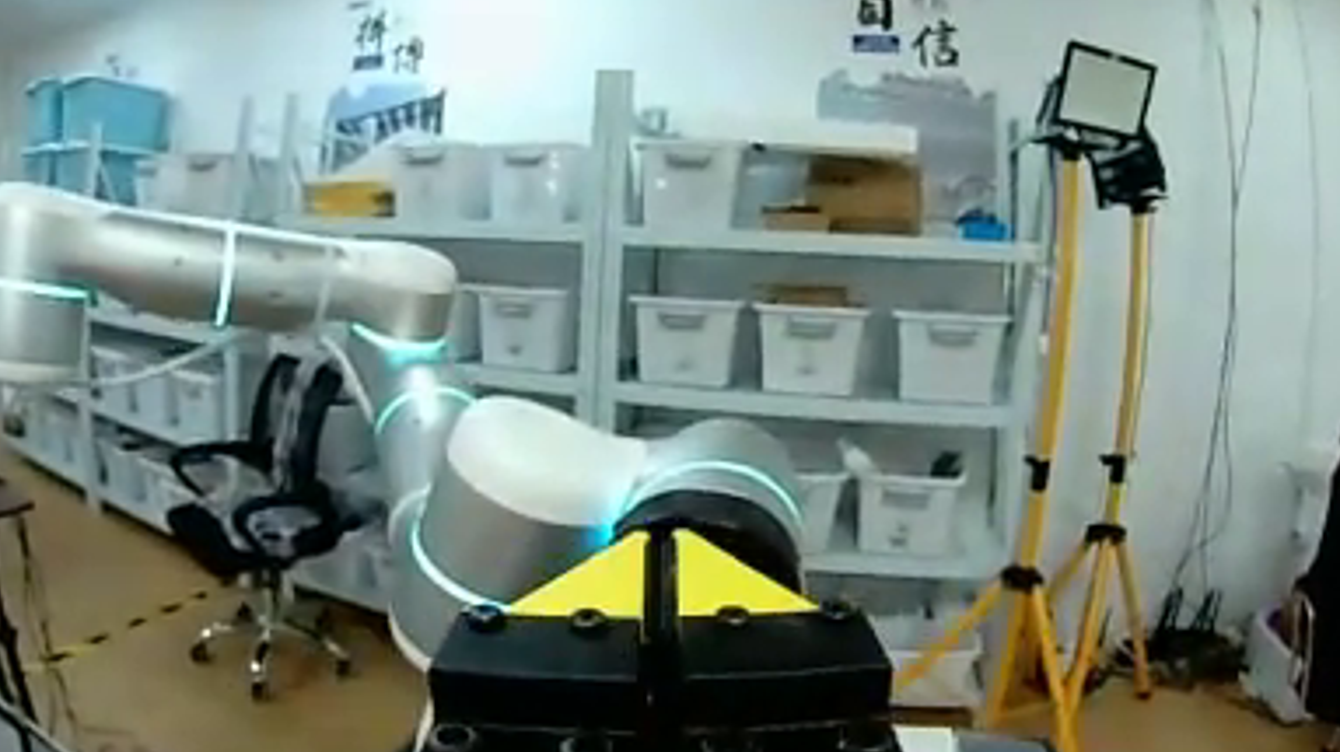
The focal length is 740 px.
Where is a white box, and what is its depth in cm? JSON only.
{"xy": [687, 337], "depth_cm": 190.5}
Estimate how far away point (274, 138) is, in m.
2.561
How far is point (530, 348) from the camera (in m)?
2.030
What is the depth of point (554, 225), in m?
2.020
